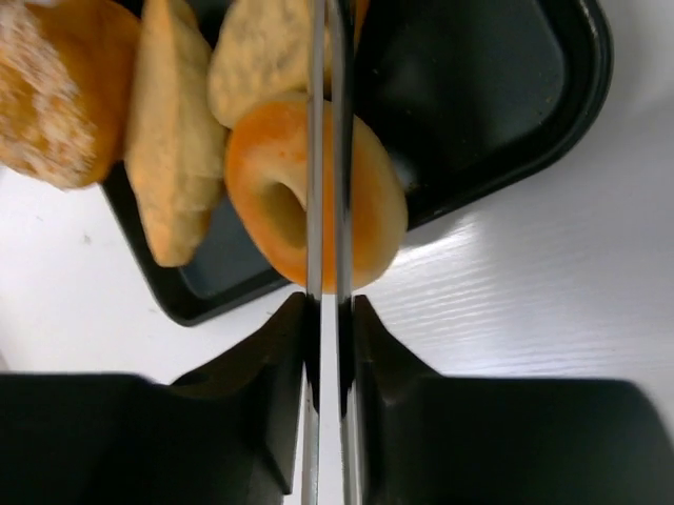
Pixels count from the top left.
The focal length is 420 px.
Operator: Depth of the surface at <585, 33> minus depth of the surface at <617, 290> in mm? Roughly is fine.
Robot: approximately -30 mm
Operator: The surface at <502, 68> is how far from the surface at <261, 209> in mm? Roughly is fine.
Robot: approximately 120 mm
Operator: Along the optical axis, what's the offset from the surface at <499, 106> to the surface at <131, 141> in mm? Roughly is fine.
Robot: approximately 81 mm
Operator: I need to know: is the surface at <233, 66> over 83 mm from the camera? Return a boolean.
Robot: true
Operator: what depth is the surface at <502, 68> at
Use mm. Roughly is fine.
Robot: approximately 170 mm
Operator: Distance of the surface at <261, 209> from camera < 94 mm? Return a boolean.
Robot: false
